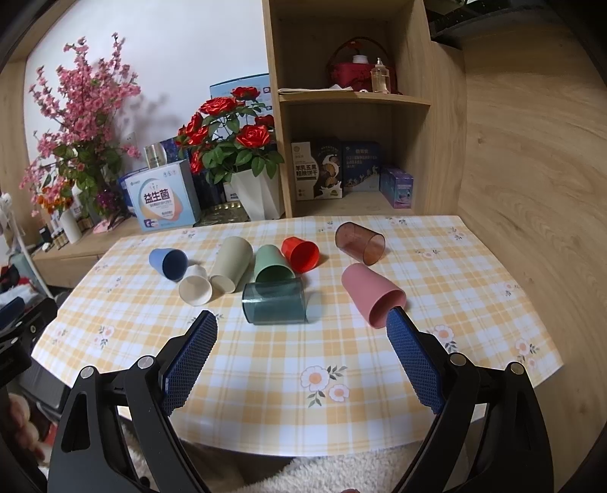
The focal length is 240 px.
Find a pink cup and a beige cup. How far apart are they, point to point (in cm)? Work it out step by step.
Pink cup: at (374, 295), depth: about 31.8 cm
Beige cup: at (235, 255), depth: about 45.0 cm
Offset in the image plane: about 23.9 cm
Depth offset = 45.0 - 31.8 = 13.2 cm
Distance = sqrt(offset in the image plane^2 + depth offset^2) = sqrt(23.9^2 + 13.2^2) = 27.3 cm
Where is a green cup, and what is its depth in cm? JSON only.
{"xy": [264, 266], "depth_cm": 38.8}
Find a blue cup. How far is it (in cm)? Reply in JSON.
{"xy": [169, 262], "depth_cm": 46.9}
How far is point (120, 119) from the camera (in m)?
0.798
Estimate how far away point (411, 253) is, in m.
0.499
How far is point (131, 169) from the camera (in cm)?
95.8
